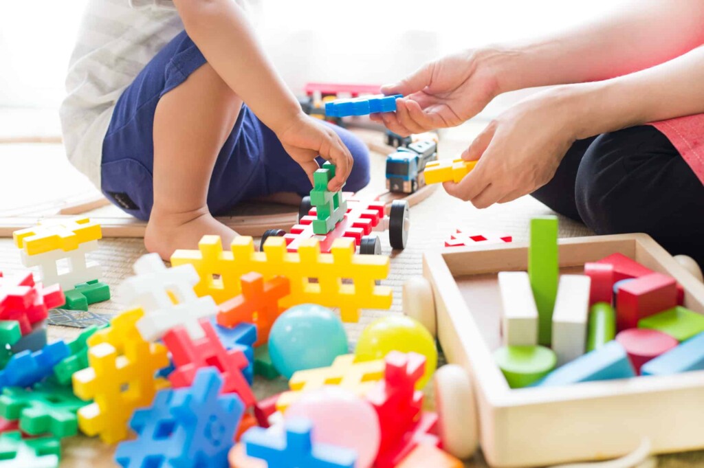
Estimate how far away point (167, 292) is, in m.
0.596
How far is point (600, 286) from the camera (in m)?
0.640
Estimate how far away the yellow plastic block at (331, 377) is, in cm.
58.1
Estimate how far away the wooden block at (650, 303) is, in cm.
60.6
